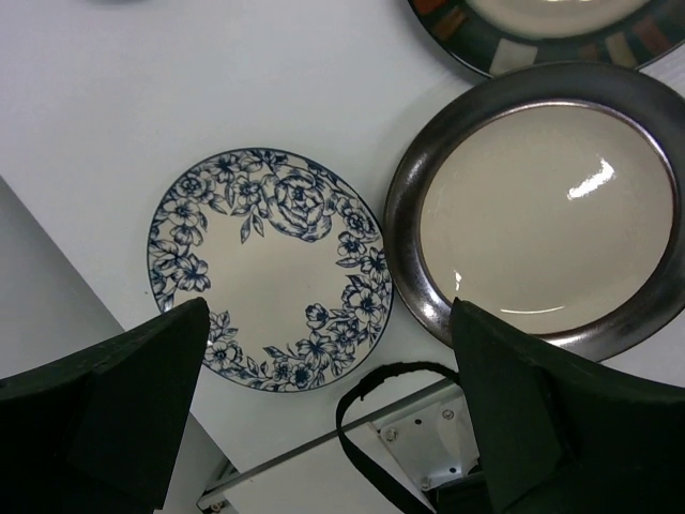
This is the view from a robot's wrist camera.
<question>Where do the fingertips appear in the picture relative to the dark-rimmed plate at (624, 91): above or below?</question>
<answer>The fingertips appear below the dark-rimmed plate at (624, 91) in the picture.</answer>
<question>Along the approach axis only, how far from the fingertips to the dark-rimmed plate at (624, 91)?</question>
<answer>Around 16.5cm to go.</answer>
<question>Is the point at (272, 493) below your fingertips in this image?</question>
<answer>Yes.</answer>
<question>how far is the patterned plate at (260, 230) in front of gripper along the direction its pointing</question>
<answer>16.5cm.</answer>
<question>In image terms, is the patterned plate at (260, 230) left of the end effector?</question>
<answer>yes</answer>
